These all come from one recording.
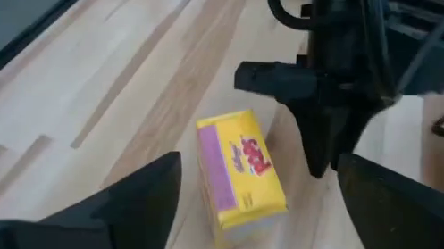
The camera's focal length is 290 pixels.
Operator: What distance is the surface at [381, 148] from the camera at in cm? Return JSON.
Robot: {"result_cm": 32.3}
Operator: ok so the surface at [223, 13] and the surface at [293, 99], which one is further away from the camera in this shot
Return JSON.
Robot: {"result": "surface at [223, 13]"}
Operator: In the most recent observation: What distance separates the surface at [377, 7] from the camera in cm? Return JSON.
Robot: {"result_cm": 14.3}
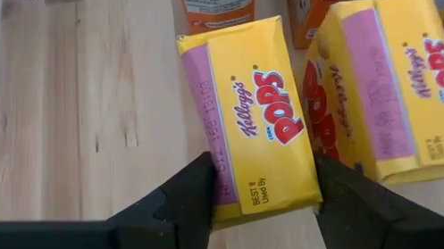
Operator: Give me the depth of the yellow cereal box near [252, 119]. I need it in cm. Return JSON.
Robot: {"result_cm": 9.3}
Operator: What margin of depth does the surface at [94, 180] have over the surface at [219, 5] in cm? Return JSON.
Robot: {"result_cm": 10.5}
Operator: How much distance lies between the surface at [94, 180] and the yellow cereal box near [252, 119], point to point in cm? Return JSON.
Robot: {"result_cm": 20.9}
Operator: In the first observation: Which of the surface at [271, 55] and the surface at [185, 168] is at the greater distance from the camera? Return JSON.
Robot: {"result": "surface at [271, 55]"}
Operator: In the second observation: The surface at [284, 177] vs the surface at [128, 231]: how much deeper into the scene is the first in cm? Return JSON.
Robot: {"result_cm": 4.9}
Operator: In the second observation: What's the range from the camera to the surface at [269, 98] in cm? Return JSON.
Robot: {"result_cm": 9.5}
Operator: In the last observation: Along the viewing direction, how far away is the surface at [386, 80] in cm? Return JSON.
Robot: {"result_cm": 9.9}
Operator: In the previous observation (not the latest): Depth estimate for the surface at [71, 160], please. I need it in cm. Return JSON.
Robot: {"result_cm": 29.2}
